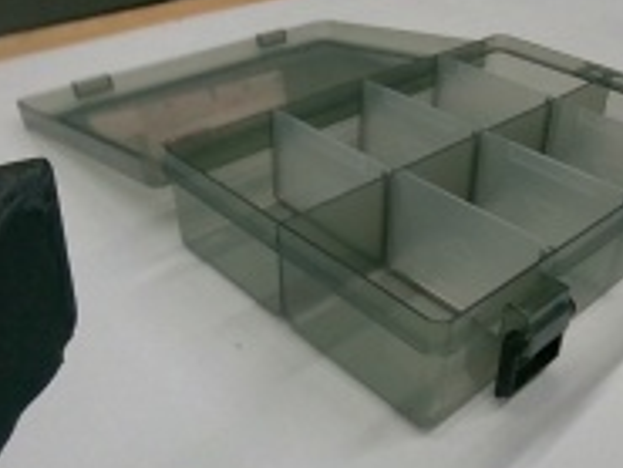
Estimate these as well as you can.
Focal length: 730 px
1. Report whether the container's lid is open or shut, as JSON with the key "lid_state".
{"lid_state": "open"}
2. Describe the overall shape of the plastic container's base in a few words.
Shallow rectangular box
3. What depth does the camera see the box seen at (456, 230) at? Answer in m. Digits only.
0.228
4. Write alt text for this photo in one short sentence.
An open, translucent grey plastic organizer with empty divided compartments sits on a white surface.
